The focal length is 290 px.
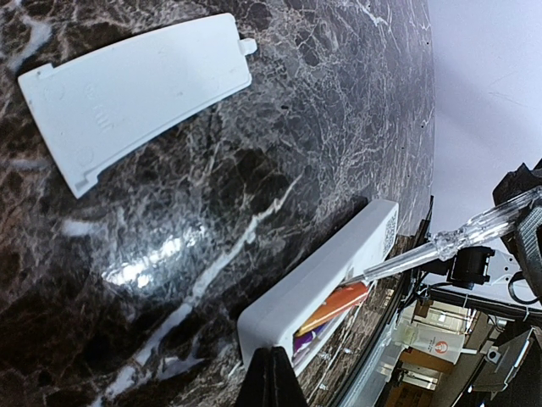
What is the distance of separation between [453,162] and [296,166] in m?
0.642

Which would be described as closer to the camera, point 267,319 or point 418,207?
point 267,319

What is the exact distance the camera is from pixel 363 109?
170mm

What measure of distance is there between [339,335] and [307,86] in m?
0.179

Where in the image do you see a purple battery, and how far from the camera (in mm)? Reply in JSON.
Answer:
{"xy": [306, 340], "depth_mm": 106}

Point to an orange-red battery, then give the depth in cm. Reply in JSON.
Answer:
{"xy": [340, 303], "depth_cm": 11.5}

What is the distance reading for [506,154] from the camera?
0.497 metres

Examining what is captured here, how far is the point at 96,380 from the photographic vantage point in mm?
58

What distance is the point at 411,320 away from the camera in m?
0.763

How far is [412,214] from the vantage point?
394 millimetres

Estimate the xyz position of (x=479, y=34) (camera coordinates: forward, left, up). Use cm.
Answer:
(42.3, -45.9, 36.2)

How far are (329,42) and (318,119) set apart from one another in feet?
0.134

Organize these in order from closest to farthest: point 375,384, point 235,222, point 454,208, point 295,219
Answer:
point 235,222 < point 295,219 < point 375,384 < point 454,208

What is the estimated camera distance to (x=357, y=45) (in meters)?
0.153

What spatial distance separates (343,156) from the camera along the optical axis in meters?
0.152

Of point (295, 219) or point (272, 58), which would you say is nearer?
point (272, 58)

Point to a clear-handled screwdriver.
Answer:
(461, 240)

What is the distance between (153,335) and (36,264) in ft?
0.129

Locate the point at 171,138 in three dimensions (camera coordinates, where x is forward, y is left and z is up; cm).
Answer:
(6.9, 2.3, 1.7)

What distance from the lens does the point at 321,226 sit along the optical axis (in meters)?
0.144
